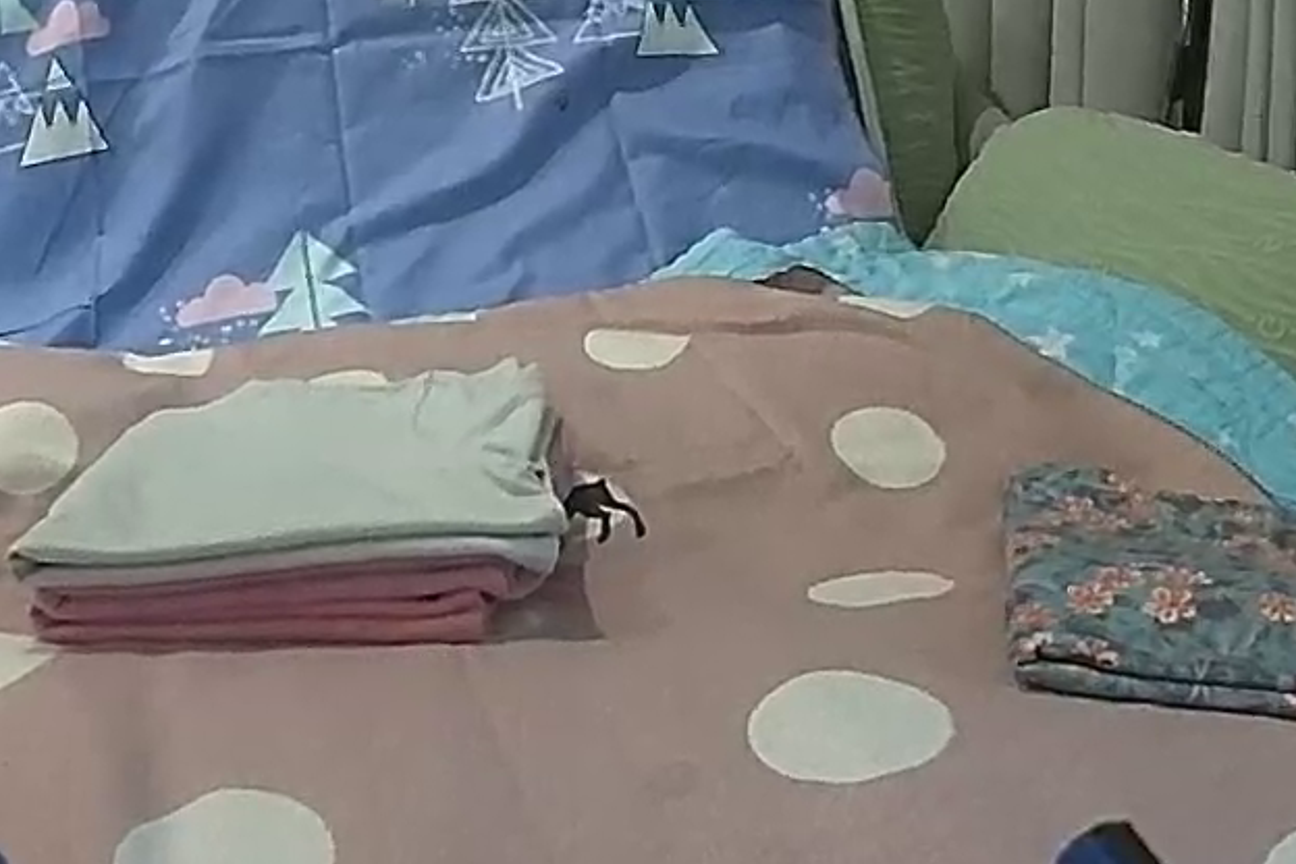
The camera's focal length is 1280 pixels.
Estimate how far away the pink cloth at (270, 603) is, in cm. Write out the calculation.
Real size ≈ 19.4 cm
Opposite edges: (31, 608), (505, 599)
Apparent size = √((505 − 31)² + (608 − 599)²) = 474 px
Depth = focal length × real size / apparent size = 1280 × 19.4 / 474 = 52.4 cm
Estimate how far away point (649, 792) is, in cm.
37.7
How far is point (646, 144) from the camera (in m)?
1.18
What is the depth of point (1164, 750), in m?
0.36
